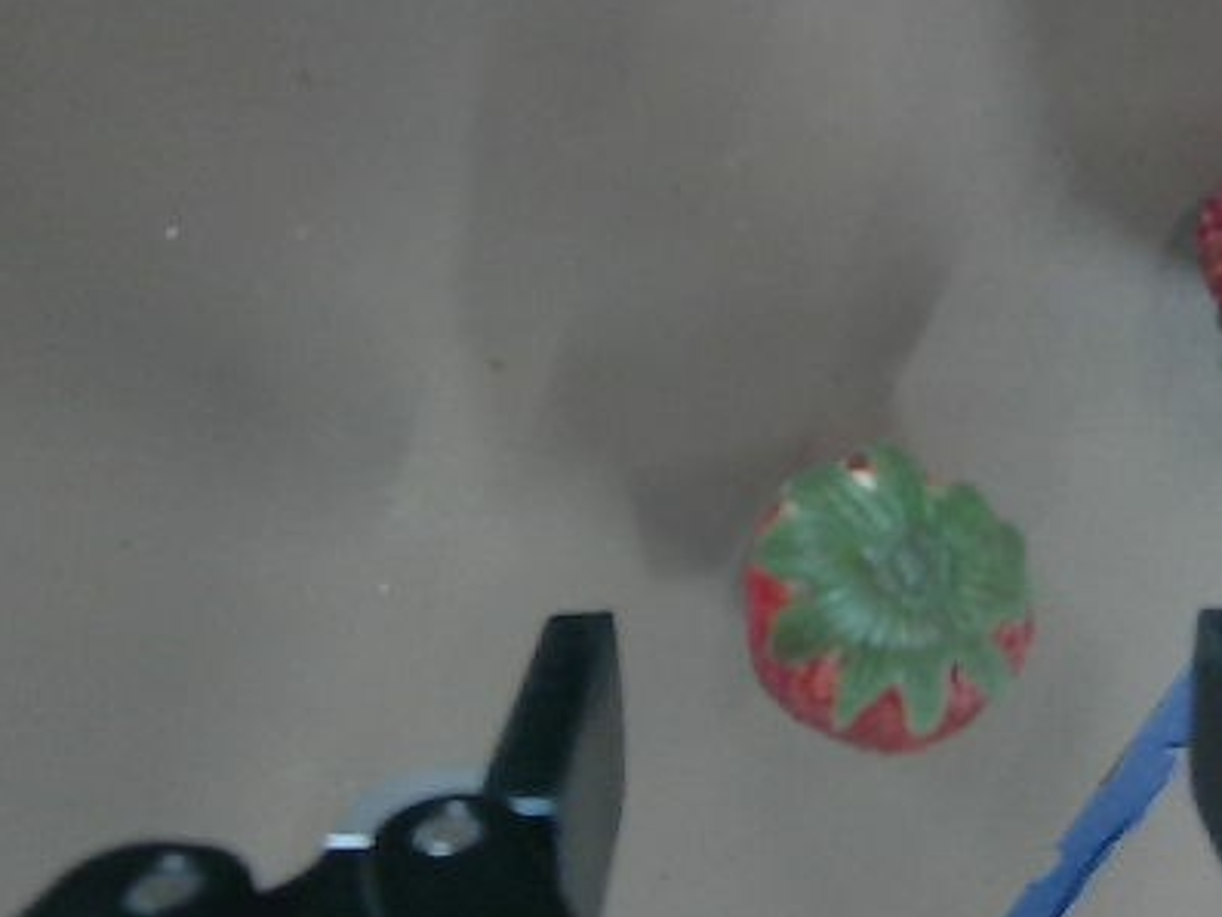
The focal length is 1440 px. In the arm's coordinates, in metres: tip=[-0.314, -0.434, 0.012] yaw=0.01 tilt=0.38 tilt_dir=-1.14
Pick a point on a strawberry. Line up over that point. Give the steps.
Strawberry: pixel (884, 583)
Going straight down, the gripper lands at: (908, 683)
Gap right in the picture ≈ -0.002 m
Gap up in the picture ≈ 0.011 m
Picture right, in the arm's axes = (cos(yaw), sin(yaw)) = (cos(0.01), sin(0.01)) = (1.000, 0.010)
Picture up, in the arm's axes = (-sin(yaw), cos(yaw)) = (-0.010, 1.000)
Move = gap right × picture right + gap up × picture up = -0.002 × (1.000, 0.010) + 0.011 × (-0.010, 1.000) = (-0.002, 0.011) m
Target = tip + move = (-0.314, -0.434) + (-0.002, 0.011) = (-0.316, -0.423) m
Distance to move = √((-0.002)² + 0.011²) = 0.011 m
Lined up before moving (within 0.02 m)? 0.011 < 0.02, so yes
